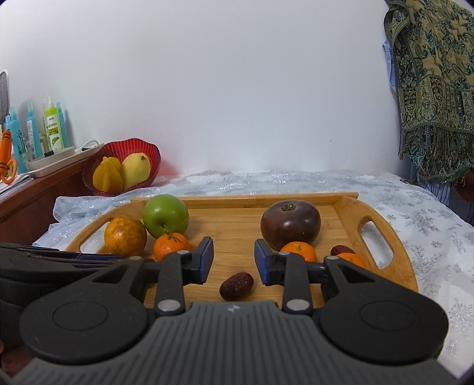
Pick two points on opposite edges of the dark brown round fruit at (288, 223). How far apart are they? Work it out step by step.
Real span: about 6.6 cm
Edge pixels: (260, 229), (320, 218)
Span in pixels = sqrt((320 - 260)^2 + (229 - 218)^2) = 61 px
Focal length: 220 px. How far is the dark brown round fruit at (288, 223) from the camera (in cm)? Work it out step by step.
Depth = focal length * real span / span in pixels = 220 * 6.6 / 61 = 23.8 cm
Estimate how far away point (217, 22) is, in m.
0.501
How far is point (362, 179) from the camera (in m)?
0.448
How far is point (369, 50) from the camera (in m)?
0.469
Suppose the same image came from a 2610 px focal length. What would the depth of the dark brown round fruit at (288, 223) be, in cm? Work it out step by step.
Depth = focal length * real span / span in pixels = 2610 * 6.6 / 61 = 282.4 cm
